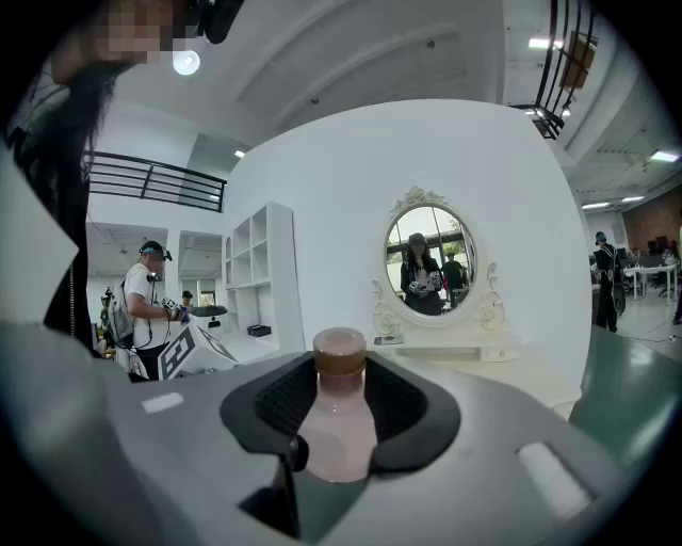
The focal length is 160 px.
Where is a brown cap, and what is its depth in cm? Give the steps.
Location: (339, 350)
Edge pixels: (314, 351), (366, 351)
Apparent span = 366 − 314 = 52 px
Actual span ≈ 3.3 cm
Distance = focal length × actual span / apparent span = 160 × 3.3 / 52 = 10.2 cm
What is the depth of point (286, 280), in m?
1.202
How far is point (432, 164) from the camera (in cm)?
70.3
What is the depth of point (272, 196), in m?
1.581
